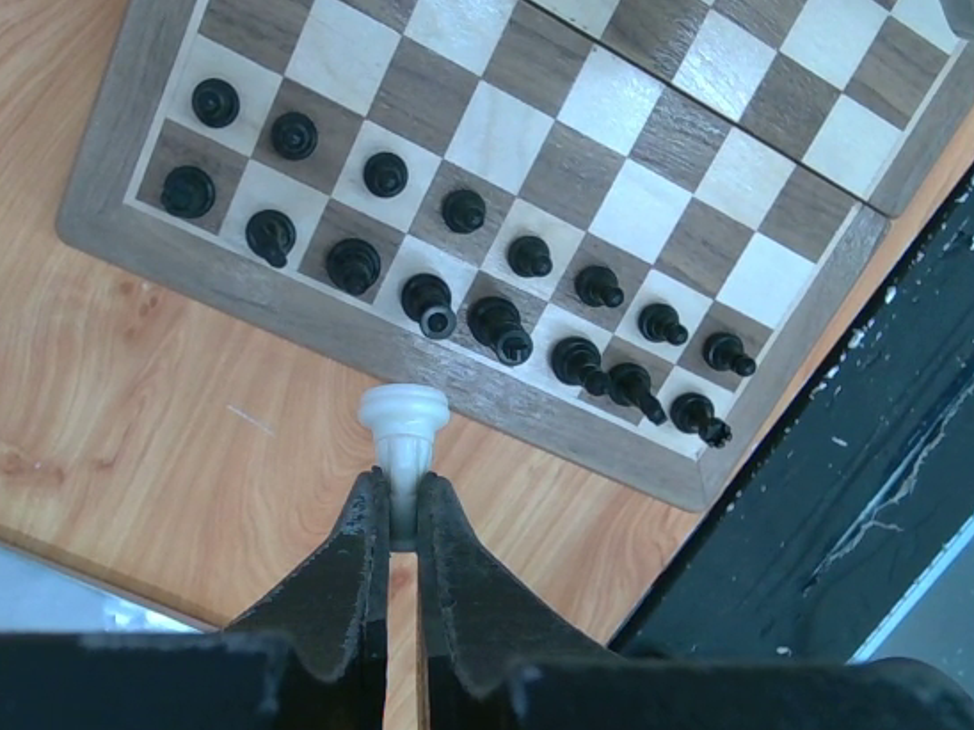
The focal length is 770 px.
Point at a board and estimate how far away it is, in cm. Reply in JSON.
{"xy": [429, 66], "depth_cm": 26.4}
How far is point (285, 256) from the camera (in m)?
0.276
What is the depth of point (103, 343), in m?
0.311
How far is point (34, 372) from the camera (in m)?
0.311
